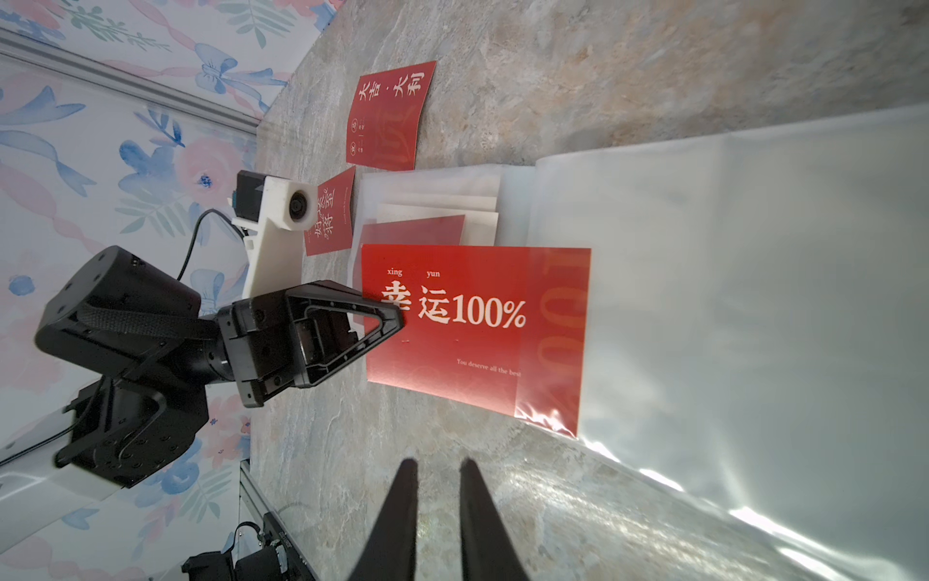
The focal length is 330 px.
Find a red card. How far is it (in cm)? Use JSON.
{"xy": [488, 345], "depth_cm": 20.1}
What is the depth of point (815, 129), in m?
0.120
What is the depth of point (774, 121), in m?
0.138
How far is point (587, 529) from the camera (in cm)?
18.8
